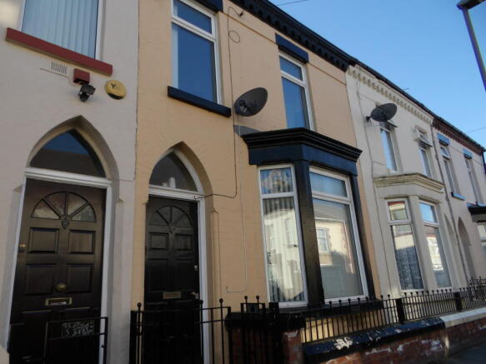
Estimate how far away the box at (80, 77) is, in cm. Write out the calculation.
Endpoints: (73, 76), (90, 76)
Physical size ≈ 19.4 cm
Size in the image = 90 − 73 = 17 px
Focal length ≈ 340 px
Depth = focal length × physical size / size in the image = 340 × 19.4 / 17 = 388.0 cm
